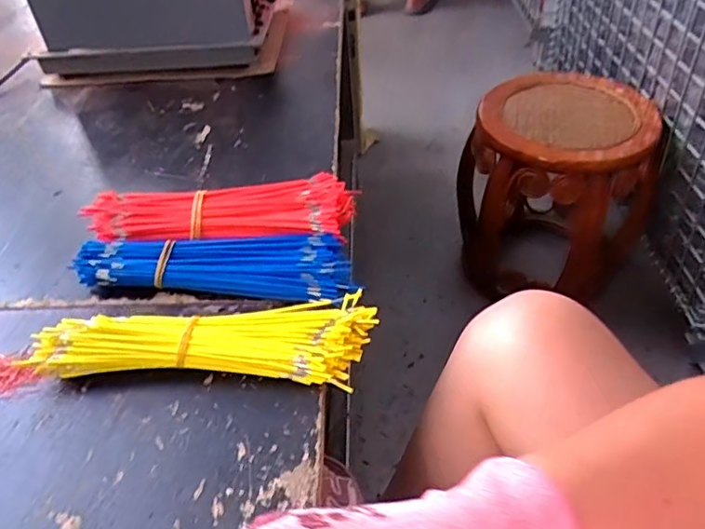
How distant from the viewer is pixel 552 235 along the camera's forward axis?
1.342 m

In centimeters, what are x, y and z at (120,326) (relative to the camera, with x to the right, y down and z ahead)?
(-18.7, 5.0, 46.6)

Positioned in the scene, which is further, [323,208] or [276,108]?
[276,108]

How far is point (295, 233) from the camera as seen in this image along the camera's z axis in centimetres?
54.1

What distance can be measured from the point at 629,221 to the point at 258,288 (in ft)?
2.810

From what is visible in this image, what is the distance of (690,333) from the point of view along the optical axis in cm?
99.7

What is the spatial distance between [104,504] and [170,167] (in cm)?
39.5

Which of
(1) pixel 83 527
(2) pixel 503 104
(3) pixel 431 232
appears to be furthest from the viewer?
(3) pixel 431 232

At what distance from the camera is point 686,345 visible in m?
1.044

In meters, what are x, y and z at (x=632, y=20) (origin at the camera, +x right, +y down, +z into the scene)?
(0.511, -0.443, 1.053)

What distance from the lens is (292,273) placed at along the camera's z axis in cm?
51.3

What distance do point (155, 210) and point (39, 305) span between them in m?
0.134

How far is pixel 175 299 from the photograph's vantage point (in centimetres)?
51.6

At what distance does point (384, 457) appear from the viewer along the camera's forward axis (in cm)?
98.5

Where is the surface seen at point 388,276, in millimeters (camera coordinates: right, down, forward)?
(77, 25, 1243)

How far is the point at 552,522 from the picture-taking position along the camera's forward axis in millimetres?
203

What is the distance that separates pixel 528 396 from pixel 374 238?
874 millimetres

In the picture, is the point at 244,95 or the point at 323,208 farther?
the point at 244,95

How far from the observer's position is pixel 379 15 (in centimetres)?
232.4

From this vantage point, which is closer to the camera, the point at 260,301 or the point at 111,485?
the point at 111,485

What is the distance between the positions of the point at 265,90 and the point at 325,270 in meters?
0.386

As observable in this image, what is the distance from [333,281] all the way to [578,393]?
0.701ft

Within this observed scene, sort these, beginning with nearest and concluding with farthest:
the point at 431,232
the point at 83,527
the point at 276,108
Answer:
the point at 83,527 < the point at 276,108 < the point at 431,232
